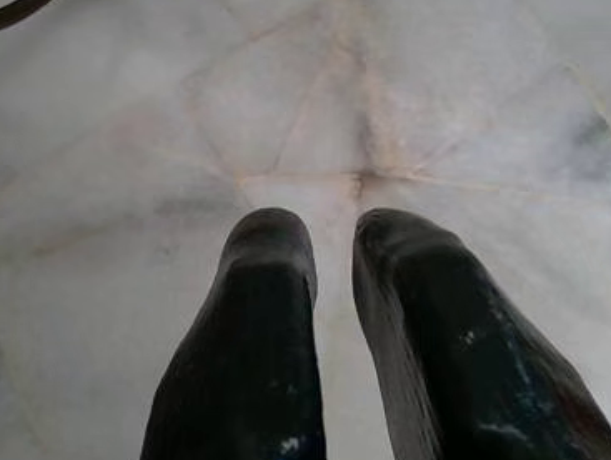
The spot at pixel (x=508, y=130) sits 755 mm from the camera.
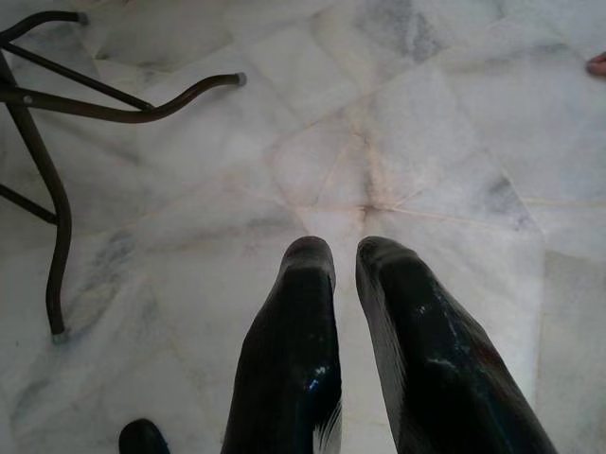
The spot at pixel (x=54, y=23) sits 961 mm from the camera.
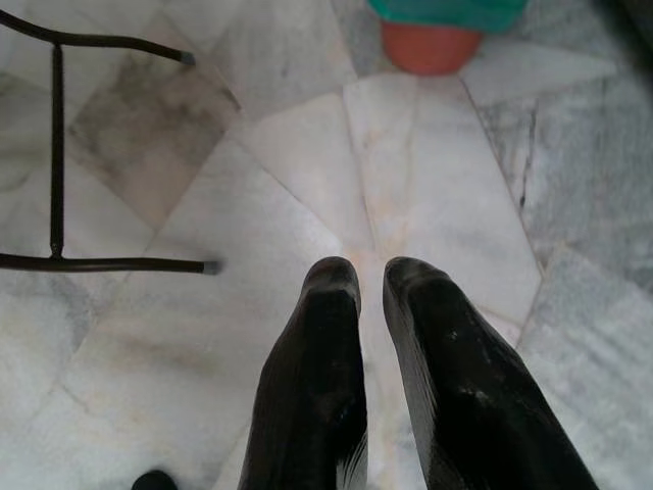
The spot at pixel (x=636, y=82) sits 799 mm from the camera.
